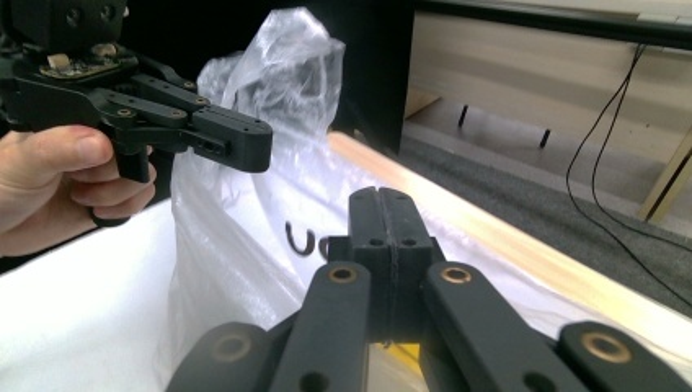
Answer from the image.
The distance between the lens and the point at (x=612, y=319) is 340 millimeters.
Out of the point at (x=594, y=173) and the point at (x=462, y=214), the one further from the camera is the point at (x=594, y=173).
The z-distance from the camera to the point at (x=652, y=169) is 1557 millimeters.
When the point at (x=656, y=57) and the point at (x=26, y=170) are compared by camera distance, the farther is the point at (x=656, y=57).
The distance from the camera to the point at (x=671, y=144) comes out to 1145 millimeters.
